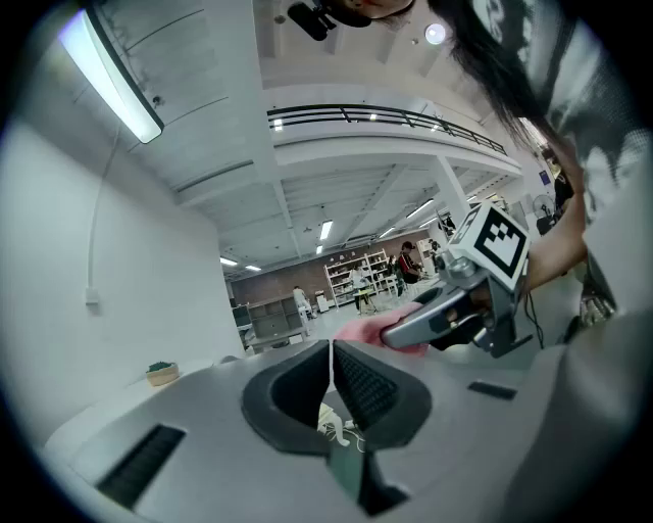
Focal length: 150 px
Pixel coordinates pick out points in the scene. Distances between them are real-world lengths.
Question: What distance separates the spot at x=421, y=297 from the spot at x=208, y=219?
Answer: Estimated: 9.7 ft.

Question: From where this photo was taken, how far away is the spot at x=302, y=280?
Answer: It's about 15.7 ft away.

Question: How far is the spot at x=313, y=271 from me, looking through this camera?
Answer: Its depth is about 15.9 ft.

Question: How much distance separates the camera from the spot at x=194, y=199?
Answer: About 4.6 ft.

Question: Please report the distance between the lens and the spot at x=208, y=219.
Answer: The depth is 7.0 ft.

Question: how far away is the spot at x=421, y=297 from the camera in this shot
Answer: It's roughly 0.6 ft from the lens.

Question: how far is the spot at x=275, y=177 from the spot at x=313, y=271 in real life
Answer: 11.5 ft

